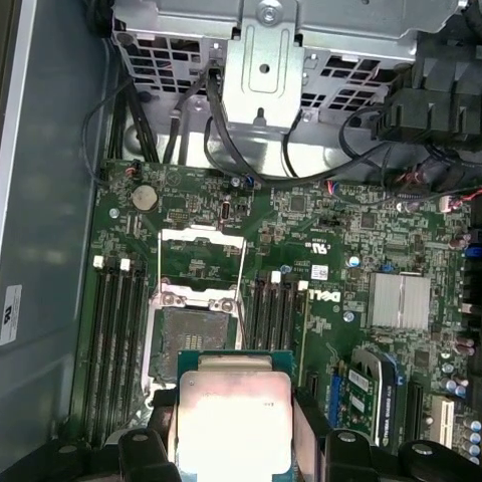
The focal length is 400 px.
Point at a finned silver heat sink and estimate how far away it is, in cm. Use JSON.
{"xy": [400, 298], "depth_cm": 30.7}
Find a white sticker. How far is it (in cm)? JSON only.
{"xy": [12, 314], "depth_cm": 20.8}
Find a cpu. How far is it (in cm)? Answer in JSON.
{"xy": [232, 418], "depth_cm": 15.0}
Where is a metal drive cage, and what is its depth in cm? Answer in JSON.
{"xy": [264, 71], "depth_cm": 24.7}
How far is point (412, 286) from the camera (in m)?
0.310
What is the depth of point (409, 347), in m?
0.315
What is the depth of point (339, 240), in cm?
32.0
